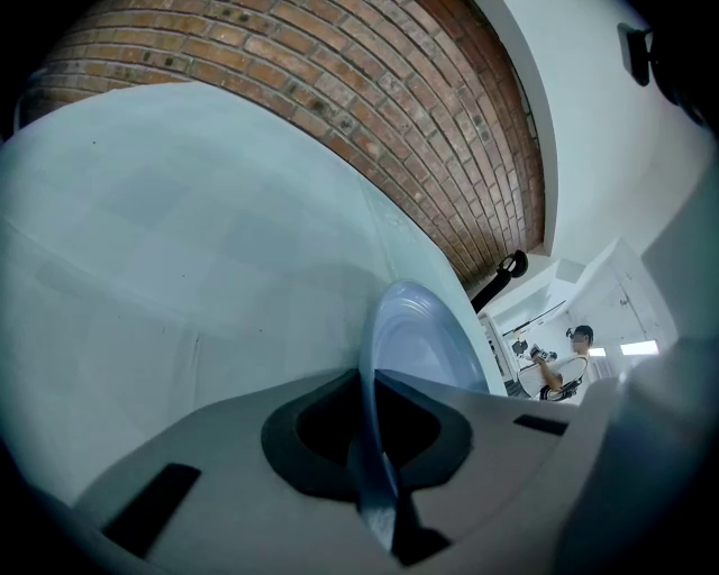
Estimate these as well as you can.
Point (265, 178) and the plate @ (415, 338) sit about 24.9 cm from each other.
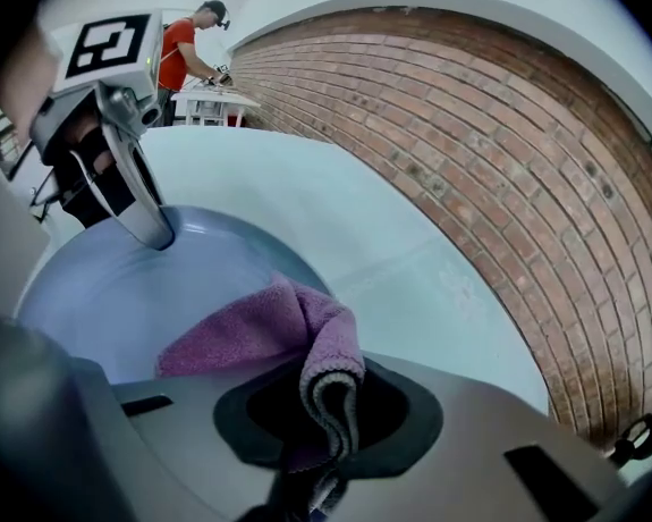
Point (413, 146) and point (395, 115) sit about 14.4 cm from each other.
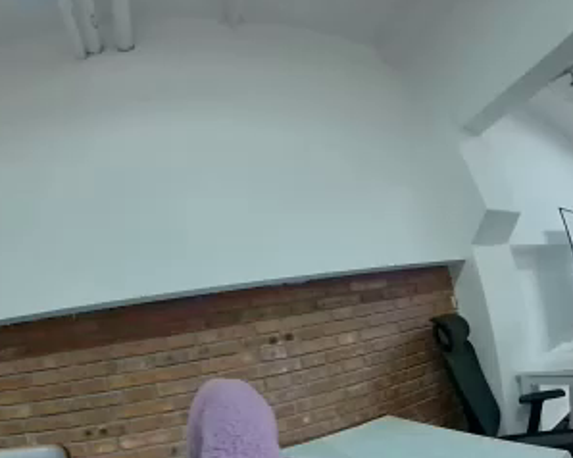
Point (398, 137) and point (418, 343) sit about 115.5 cm from each other.
